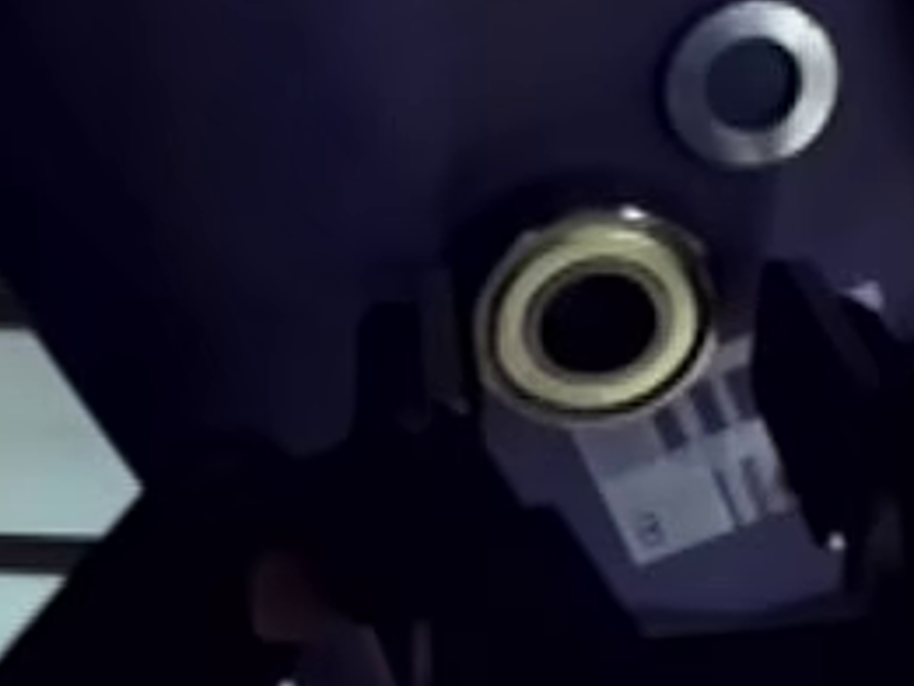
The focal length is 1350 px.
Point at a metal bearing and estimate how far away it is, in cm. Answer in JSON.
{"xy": [761, 33], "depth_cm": 16.7}
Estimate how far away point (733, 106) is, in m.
0.172
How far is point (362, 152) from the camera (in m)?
0.176
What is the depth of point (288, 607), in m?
0.127
